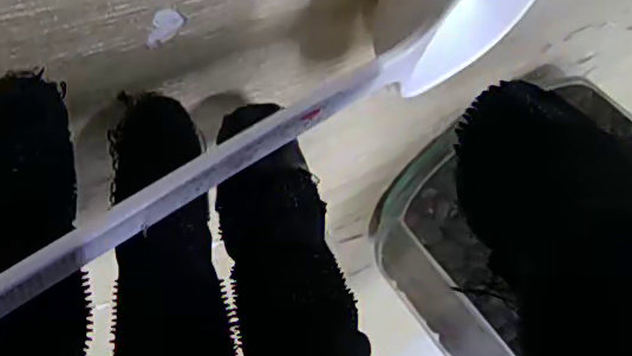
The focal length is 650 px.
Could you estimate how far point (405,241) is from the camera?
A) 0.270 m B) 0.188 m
A

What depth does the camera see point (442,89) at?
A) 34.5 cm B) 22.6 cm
B

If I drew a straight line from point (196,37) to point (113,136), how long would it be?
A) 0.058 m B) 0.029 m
B

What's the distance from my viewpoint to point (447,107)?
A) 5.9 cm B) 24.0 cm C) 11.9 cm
B

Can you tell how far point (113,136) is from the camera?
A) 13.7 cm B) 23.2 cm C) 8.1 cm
A

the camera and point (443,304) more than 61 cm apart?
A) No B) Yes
A

